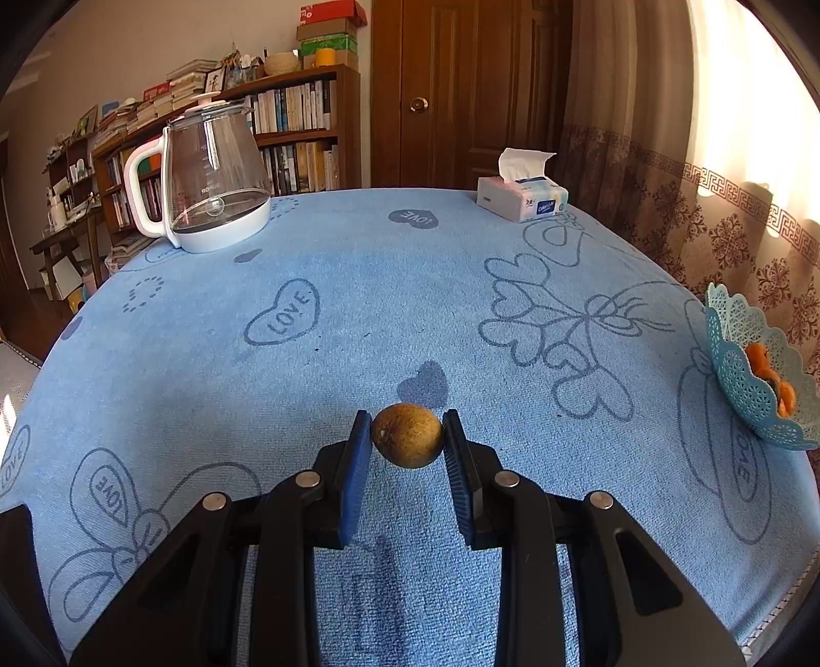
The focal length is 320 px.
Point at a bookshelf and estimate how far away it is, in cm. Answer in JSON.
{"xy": [346, 135], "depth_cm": 99.9}
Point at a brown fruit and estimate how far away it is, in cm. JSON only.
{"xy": [405, 431], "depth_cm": 10.7}
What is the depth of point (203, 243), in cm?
31.6
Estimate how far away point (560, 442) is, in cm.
15.3
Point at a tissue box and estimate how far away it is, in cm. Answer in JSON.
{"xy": [533, 197], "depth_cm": 39.0}
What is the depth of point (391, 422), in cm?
11.0
